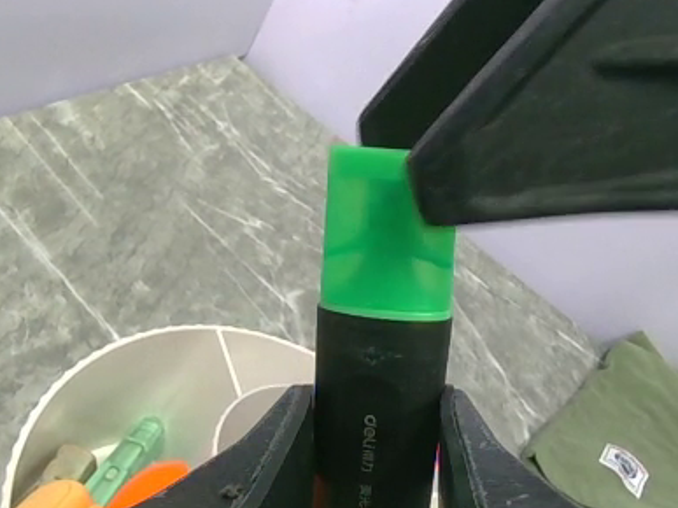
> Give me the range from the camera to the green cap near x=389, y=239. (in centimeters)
Roughly 12.5 centimeters.
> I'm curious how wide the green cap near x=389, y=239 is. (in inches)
It measures about 0.9 inches.
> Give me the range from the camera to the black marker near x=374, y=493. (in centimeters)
About 13.3 centimeters.
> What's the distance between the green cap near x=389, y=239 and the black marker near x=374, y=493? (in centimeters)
Approximately 4.9 centimeters.
